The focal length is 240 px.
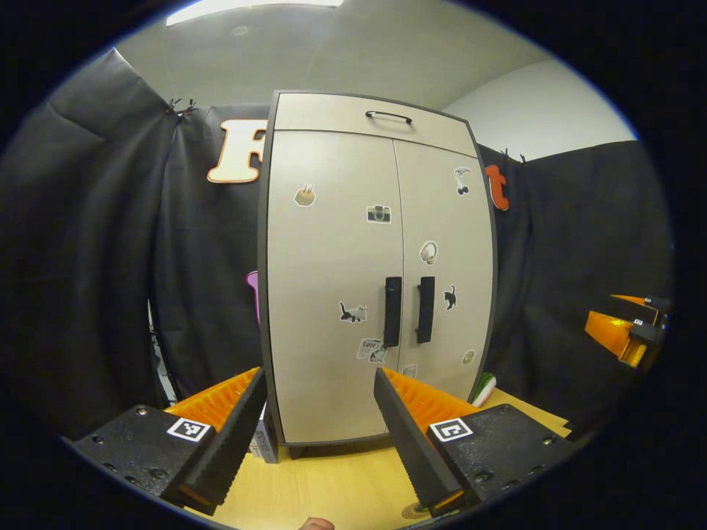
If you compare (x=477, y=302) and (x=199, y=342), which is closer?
(x=477, y=302)

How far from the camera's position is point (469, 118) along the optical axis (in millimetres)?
1702

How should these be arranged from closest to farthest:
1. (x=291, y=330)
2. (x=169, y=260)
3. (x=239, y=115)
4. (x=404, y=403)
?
(x=404, y=403), (x=291, y=330), (x=169, y=260), (x=239, y=115)

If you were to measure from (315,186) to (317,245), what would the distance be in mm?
119

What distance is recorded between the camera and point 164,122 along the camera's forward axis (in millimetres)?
476

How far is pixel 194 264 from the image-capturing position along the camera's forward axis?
0.621 m

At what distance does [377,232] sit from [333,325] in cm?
19.9

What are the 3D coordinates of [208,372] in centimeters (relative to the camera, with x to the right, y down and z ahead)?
(-49.9, 43.8, 63.1)

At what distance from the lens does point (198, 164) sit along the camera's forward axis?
0.613 metres

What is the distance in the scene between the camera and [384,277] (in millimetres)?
416

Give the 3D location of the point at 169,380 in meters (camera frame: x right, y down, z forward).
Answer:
(-0.621, 0.465, 0.530)

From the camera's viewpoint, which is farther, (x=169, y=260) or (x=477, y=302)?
(x=169, y=260)

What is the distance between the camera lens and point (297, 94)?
1.304 ft

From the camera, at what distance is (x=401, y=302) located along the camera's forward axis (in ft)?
1.357

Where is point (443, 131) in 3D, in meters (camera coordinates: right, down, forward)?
(0.246, -0.386, 0.484)

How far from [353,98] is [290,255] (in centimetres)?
45.2

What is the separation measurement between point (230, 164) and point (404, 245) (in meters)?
0.633

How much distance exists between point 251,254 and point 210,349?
39.9cm

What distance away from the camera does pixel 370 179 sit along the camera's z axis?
41.8cm

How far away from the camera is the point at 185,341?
1.915 ft

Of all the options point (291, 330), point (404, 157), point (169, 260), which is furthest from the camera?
point (169, 260)

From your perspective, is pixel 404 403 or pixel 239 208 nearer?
pixel 404 403

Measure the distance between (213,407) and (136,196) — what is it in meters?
0.690
